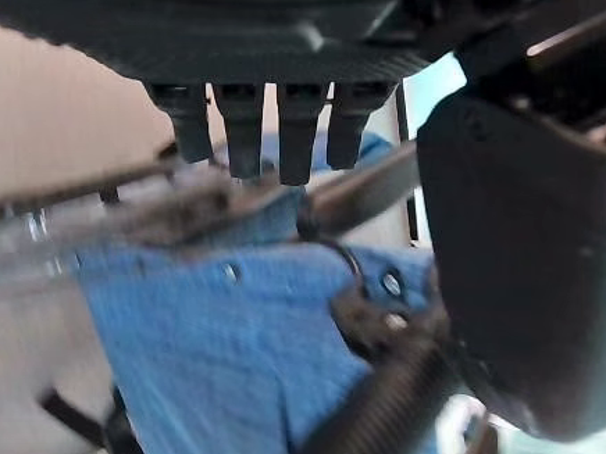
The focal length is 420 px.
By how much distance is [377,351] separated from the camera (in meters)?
0.176

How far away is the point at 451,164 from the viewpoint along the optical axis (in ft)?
0.224

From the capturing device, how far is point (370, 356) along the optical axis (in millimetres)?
179

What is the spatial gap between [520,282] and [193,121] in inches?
4.13

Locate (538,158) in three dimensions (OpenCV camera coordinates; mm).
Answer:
(30, -9, 56)

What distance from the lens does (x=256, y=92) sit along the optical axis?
121mm

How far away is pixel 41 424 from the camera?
0.725 meters

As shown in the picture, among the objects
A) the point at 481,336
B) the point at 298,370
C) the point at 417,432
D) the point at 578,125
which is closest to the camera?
the point at 578,125

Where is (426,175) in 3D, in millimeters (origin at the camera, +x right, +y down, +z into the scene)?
(22, -9, 75)

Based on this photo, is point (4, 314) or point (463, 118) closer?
point (463, 118)

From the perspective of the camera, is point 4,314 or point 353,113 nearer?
point 353,113

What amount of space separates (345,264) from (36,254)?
26.2 cm

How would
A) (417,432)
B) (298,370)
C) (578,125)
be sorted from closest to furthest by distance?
(578,125) < (417,432) < (298,370)

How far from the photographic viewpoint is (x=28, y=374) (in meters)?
0.710

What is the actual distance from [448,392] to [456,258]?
9.0cm

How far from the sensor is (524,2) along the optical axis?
0.176 ft

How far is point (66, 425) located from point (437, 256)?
2.927 ft

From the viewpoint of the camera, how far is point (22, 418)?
700mm

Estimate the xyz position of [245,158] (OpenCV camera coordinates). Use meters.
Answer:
(-0.022, -0.026, 0.156)

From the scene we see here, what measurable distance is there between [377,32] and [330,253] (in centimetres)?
19.0

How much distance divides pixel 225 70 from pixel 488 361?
7.2 centimetres

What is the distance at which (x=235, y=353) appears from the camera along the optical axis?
0.307 m
